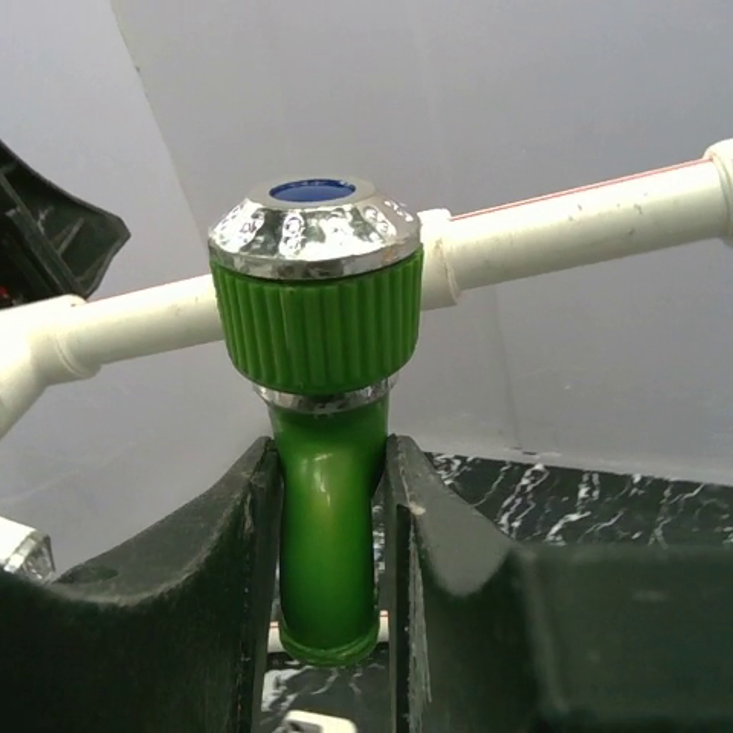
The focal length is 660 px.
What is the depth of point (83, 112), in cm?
74.0
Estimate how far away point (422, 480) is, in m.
0.11
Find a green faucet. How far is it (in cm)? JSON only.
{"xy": [315, 248], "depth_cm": 10.7}
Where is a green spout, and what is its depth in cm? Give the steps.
Position in the image: (327, 443)
Edges: (329, 415), (340, 665)
Size in the image = √((340 - 329)² + (665 - 415)²) = 250 px
True size ≈ 4.5 cm
Depth = focal length × true size / size in the image = 660 × 4.5 / 250 = 11.9 cm
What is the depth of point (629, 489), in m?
0.67
